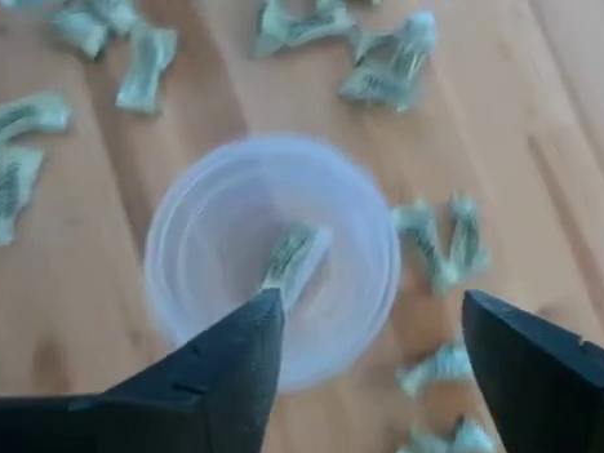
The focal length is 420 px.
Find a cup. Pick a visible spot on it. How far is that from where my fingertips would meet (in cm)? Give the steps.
Where the fingertips would meet: pixel (381, 305), depth ≈ 10.9 cm
Cup: pixel (189, 232), depth ≈ 19.6 cm
Ahead = object depth - fingertip depth = 19.6 - 10.9 = 8.7 cm
Right of the fingertips ≈ -8.2 cm
Down from the fingertips ≈ -1.9 cm
Straight-line distance = √(ahead² + right² + down²) = √(8.7² + (-8.2)² + (-1.9)²) = 12.1 cm
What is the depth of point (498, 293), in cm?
27.4
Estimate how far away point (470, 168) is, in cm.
28.3
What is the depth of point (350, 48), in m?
0.285
